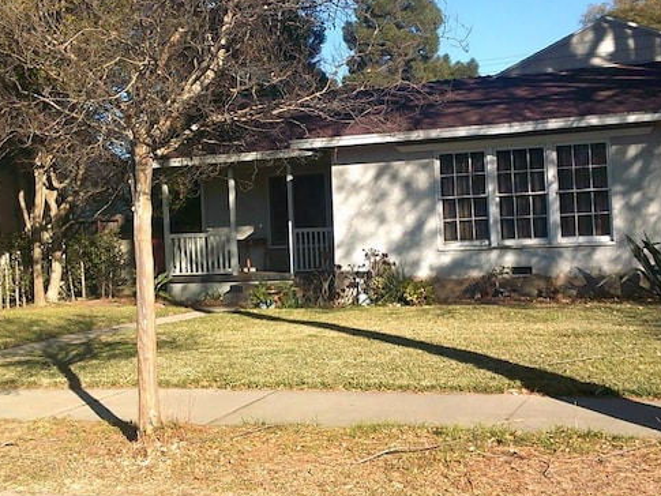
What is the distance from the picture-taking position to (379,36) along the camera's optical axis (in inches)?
341

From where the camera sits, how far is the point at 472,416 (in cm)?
727

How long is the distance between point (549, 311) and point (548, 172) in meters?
2.92

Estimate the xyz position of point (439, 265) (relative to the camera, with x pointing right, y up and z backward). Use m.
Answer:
(2.09, -0.33, -16.42)

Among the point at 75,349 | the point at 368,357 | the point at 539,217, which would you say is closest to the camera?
the point at 368,357

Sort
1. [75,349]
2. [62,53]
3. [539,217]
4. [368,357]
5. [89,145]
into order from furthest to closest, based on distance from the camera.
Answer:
[539,217], [75,349], [368,357], [89,145], [62,53]

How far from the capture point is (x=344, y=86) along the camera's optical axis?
8.62m

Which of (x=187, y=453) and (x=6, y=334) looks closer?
(x=187, y=453)

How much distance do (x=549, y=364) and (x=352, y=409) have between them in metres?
2.60

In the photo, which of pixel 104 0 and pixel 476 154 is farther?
pixel 476 154

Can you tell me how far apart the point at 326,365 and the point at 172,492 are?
422cm

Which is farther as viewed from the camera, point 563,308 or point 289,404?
point 563,308

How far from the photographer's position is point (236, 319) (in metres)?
15.1

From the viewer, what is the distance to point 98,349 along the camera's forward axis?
12.2m

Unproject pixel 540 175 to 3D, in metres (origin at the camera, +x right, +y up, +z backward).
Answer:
(3.85, 1.34, -15.73)

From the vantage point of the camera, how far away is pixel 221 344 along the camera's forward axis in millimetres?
12045

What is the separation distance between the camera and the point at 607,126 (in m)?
15.0

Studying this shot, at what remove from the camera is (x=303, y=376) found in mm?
9220

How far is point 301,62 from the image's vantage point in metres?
8.91

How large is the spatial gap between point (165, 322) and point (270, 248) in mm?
5796

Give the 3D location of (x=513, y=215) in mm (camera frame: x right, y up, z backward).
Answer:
(3397, 599, -15957)

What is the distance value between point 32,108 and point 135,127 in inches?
159

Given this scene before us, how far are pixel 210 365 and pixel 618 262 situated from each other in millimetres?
8440
